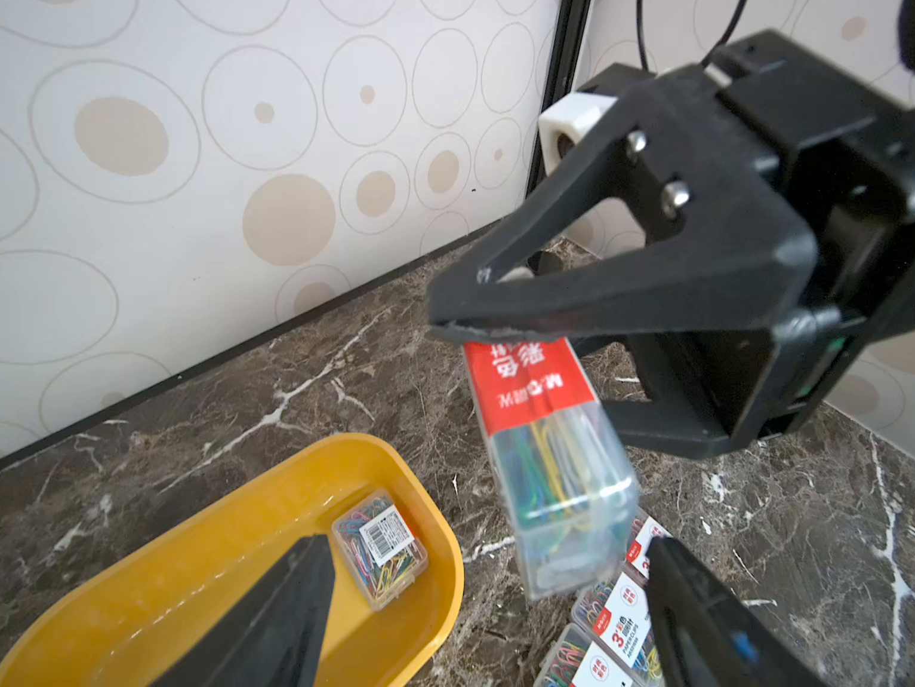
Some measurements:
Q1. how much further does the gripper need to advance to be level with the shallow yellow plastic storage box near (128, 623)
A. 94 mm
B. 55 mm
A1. A.

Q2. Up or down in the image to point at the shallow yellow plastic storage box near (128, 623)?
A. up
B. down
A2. B.

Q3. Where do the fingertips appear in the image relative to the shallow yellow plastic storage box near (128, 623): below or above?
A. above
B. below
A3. A.

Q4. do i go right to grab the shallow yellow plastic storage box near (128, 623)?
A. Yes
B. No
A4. B.

